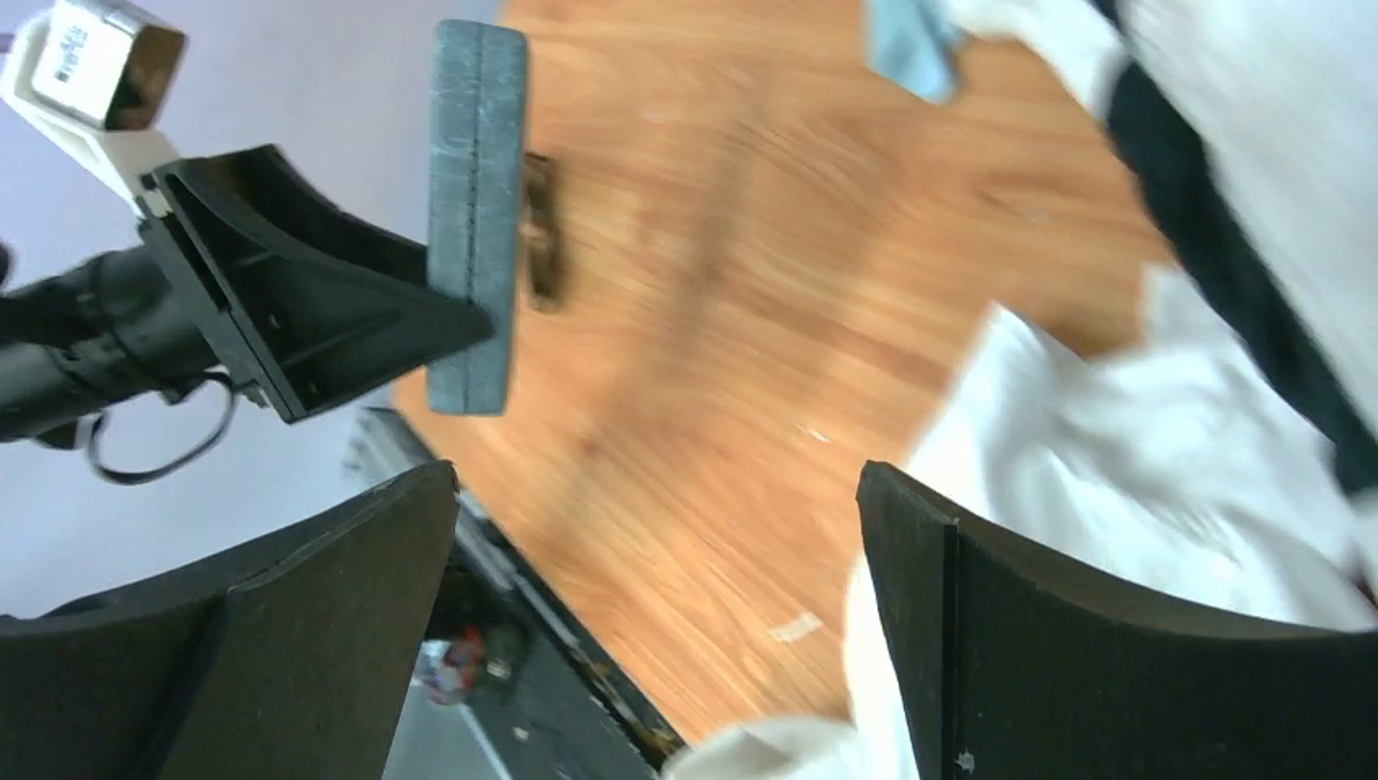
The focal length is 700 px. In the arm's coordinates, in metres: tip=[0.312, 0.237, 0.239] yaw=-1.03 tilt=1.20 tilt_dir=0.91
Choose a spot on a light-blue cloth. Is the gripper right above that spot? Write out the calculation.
Light-blue cloth: pixel (910, 33)
Spot straight below the gripper: (1008, 499)
Error right in the image: about -0.020 m
Error up in the image: about 0.230 m
Image right, in the arm's axes = (cos(yaw), sin(yaw)) = (cos(-1.03), sin(-1.03)) = (0.515, -0.857)
Image up, in the arm's axes = (-sin(yaw), cos(yaw)) = (0.857, 0.515)
Move = error right * image right + error up * image up = -0.020 * (0.515, -0.857) + 0.230 * (0.857, 0.515) = (0.187, 0.136) m
Target = tip + move = (0.312, 0.237) + (0.187, 0.136) = (0.499, 0.373) m
Distance to move = sqrt(0.187^2 + 0.136^2) = 0.231 m
Lined up (within 0.02 m)? 0.231 >= 0.02, so no
